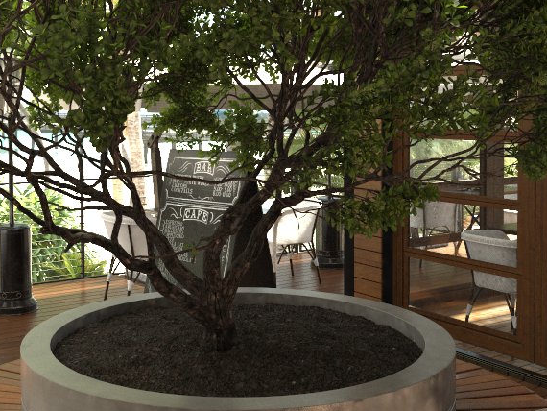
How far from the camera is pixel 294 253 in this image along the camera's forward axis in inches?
384

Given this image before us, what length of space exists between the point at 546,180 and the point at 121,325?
3.13 metres

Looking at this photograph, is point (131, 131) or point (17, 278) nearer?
point (17, 278)

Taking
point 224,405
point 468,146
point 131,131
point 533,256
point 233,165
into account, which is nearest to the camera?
point 224,405

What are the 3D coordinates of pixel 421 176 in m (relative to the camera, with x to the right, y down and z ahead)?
(0.56, -0.11, 3.24)

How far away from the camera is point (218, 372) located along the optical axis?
2898 millimetres

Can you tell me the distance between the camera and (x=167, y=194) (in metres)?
6.10

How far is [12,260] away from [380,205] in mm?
5352

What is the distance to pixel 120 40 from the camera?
1768 millimetres

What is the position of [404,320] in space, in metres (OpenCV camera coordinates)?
(0.53, 0.46, 3.53)

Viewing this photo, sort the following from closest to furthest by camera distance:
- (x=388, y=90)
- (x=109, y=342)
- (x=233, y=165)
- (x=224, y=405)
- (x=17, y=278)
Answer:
1. (x=388, y=90)
2. (x=224, y=405)
3. (x=109, y=342)
4. (x=233, y=165)
5. (x=17, y=278)

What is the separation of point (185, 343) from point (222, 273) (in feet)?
8.13

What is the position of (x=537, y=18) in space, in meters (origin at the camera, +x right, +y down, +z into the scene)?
(0.64, -0.46, 2.09)

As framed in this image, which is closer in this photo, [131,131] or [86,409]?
[86,409]

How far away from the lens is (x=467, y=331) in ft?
20.1

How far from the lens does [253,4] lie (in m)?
1.81

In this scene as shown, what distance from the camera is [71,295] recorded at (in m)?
7.66

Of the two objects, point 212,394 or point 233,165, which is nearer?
point 212,394

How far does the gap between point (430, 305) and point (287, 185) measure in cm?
463

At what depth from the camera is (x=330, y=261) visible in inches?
350

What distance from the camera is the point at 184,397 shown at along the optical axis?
8.55 feet

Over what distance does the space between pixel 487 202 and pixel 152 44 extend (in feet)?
14.7

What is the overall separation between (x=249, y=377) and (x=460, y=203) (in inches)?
141
